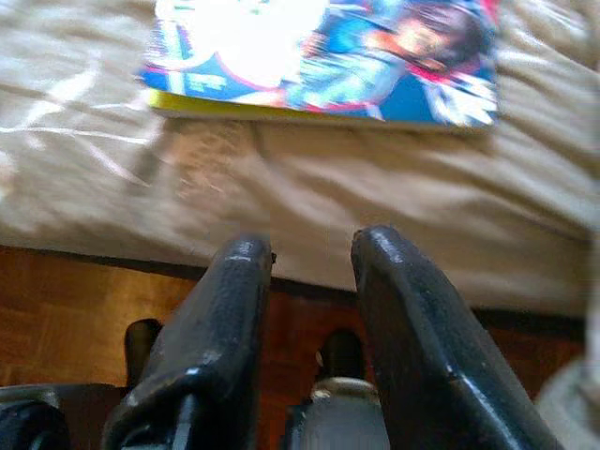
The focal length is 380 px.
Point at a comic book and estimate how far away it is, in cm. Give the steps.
Pixel: (319, 56)
Endpoints: (143, 64), (495, 64)
Span in the image = 495 - 143 = 352 px
Actual span ≈ 22.1 cm
Depth = focal length × actual span / span in the image = 380 × 22.1 / 352 = 23.9 cm
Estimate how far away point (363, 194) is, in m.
0.235
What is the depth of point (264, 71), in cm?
23.8
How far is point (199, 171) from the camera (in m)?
0.253
